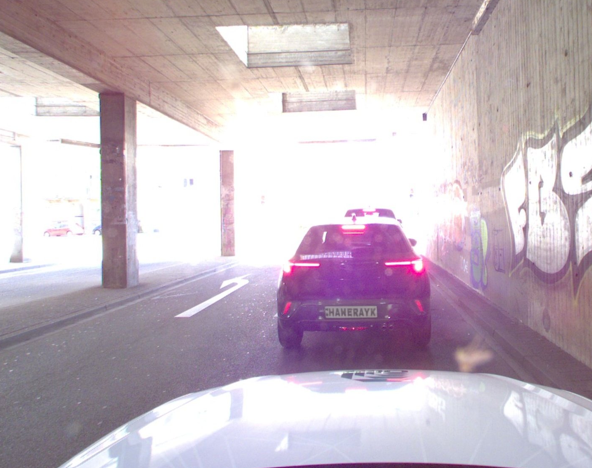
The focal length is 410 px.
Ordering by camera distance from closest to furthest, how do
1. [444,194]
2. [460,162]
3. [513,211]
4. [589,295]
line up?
[589,295] → [513,211] → [460,162] → [444,194]

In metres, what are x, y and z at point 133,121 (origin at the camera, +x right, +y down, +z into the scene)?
(-3.40, -2.44, 9.59)

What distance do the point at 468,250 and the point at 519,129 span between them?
11.4ft

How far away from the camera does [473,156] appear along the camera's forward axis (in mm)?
7185

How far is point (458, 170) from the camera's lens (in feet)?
28.1

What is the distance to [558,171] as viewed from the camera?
12.7ft

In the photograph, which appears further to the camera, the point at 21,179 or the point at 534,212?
the point at 21,179

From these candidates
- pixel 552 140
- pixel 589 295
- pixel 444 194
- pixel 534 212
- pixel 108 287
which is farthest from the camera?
pixel 444 194

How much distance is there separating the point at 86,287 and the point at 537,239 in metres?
9.64

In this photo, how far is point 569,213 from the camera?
3.72 metres

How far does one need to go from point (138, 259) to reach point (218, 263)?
161 inches

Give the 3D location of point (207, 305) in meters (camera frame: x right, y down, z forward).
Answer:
(-1.45, 1.22, 7.62)

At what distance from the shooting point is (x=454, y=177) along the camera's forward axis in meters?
8.93

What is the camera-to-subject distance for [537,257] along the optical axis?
14.7 feet

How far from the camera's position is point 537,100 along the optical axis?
4342mm

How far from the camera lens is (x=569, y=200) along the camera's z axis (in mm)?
3702

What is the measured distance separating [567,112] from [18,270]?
1763 centimetres

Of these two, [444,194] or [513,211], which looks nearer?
[513,211]

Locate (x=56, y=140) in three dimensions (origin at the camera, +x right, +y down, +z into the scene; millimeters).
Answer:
(-9541, -3846, 18727)

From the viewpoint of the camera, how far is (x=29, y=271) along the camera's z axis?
1570 centimetres

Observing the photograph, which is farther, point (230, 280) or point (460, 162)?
point (230, 280)

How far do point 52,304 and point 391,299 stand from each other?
6.04 metres

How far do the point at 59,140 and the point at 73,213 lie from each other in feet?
129
